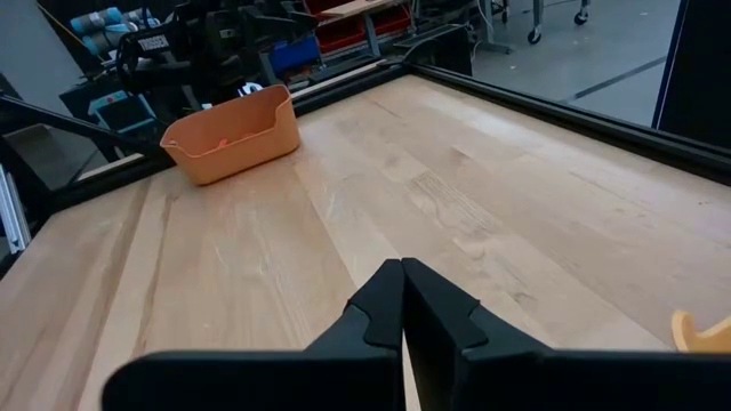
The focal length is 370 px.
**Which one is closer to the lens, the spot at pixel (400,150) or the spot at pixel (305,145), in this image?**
The spot at pixel (400,150).

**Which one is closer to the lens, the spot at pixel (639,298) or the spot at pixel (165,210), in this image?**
The spot at pixel (639,298).

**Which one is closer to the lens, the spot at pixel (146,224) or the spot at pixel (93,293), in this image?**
The spot at pixel (93,293).

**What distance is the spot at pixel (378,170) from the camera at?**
463 mm.

